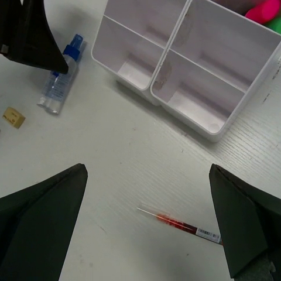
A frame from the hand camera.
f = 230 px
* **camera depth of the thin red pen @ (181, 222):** 12in.
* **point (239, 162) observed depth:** 11in.
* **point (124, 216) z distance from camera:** 13in.
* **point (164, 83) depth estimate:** 11in.
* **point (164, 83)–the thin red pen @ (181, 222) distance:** 7in.
